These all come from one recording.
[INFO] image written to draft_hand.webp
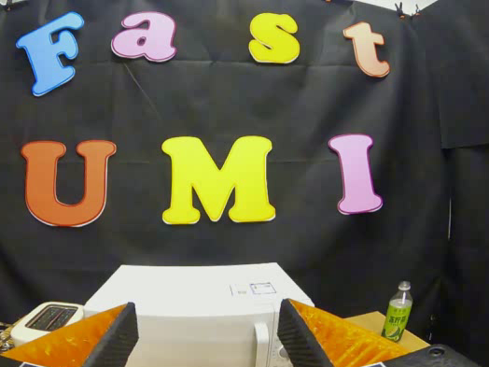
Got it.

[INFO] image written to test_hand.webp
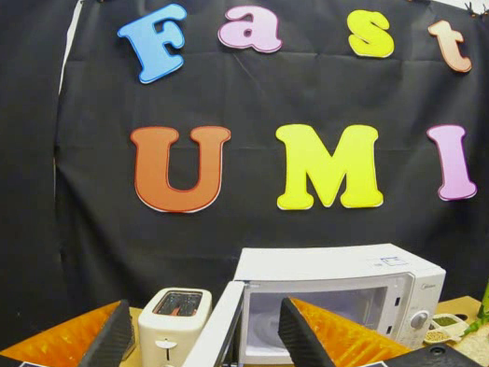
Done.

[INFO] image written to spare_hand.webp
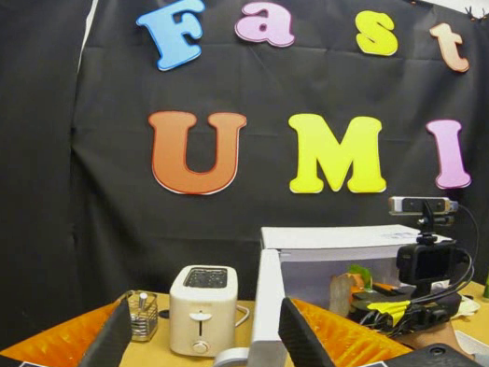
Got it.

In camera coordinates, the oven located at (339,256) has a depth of 0.49 meters.
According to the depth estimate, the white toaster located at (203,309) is 0.46 meters from the camera.
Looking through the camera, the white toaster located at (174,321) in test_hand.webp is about 0.45 meters away.
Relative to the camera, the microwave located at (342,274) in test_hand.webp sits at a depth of 0.49 meters.
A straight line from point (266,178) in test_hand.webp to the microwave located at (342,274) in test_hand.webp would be 0.46 meters long.
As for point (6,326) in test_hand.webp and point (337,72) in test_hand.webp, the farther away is point (337,72) in test_hand.webp.
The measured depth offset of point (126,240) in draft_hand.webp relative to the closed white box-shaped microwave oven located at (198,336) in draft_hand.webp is 0.37 meters.
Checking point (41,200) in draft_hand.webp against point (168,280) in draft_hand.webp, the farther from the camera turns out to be point (41,200) in draft_hand.webp.
